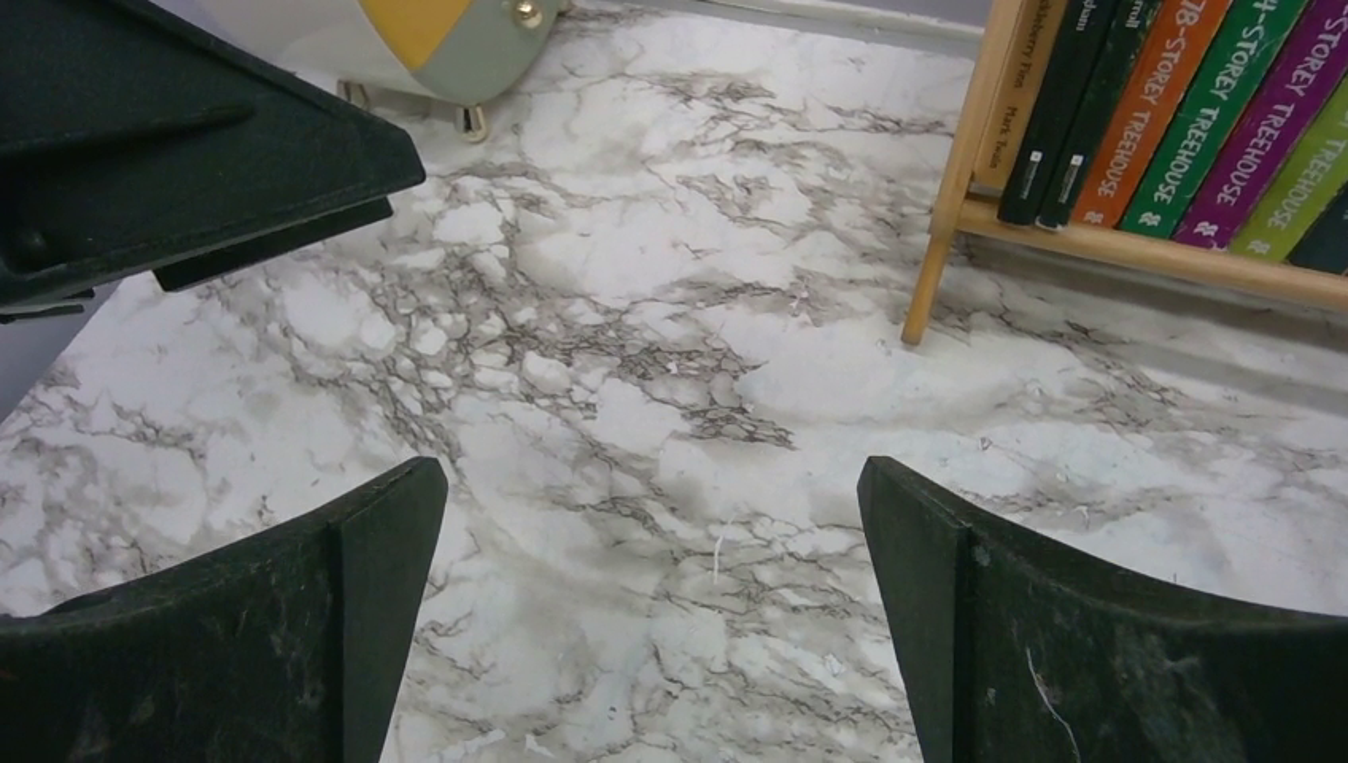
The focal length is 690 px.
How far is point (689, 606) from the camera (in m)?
0.369
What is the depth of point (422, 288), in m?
0.493
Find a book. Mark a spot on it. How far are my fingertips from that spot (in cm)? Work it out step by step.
Where the fingertips would meet: pixel (647, 471), depth ≈ 14.9 cm
Book: pixel (1307, 70), depth ≈ 26.8 cm
Ahead = object depth - fingertip depth = 26.8 - 14.9 = 11.9 cm
Right of the fingertips ≈ 25.3 cm
Down from the fingertips ≈ -14.2 cm
Total distance = √(ahead² + right² + down²) = √(11.9² + 25.3² + (-14.2)²) = 31.4 cm
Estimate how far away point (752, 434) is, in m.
0.404
